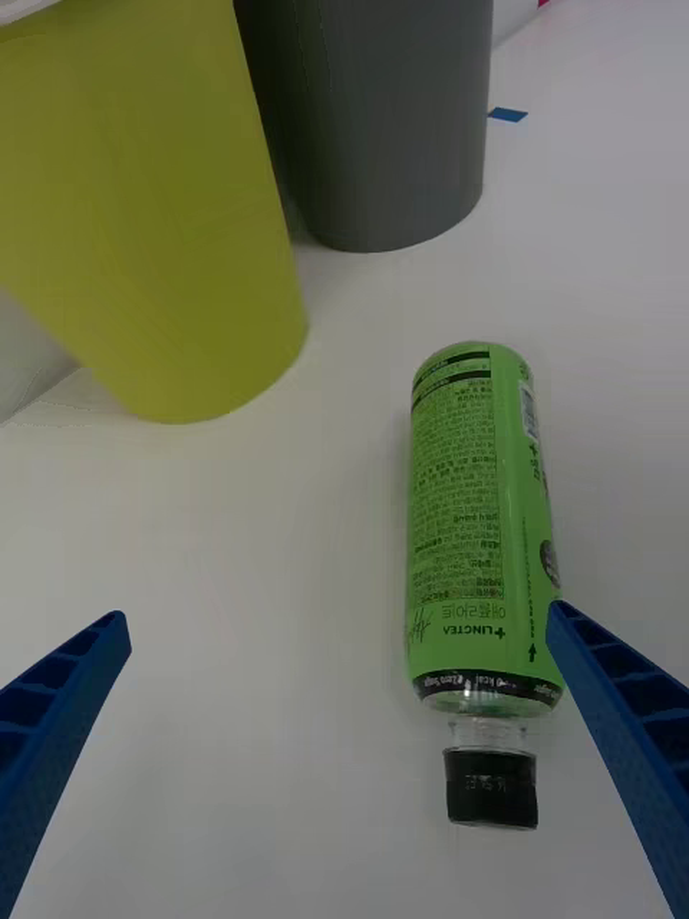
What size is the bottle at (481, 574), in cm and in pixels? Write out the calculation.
True span ≈ 20.2 cm
Endpoints: (474, 343), (489, 824)
Span in the image = √((489 - 474)² + (824 - 343)²) = 481 px
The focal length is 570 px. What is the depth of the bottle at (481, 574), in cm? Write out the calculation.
Distance from the camera = focal length × true span / span in the image = 570 × 20.2 / 481 = 23.9 cm
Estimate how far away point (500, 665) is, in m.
0.193
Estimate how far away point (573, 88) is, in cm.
53.5
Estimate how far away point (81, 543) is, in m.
0.348
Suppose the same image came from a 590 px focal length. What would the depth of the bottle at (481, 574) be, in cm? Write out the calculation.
Distance from the camera = focal length × true span / span in the image = 590 × 20.2 / 481 = 24.8 cm
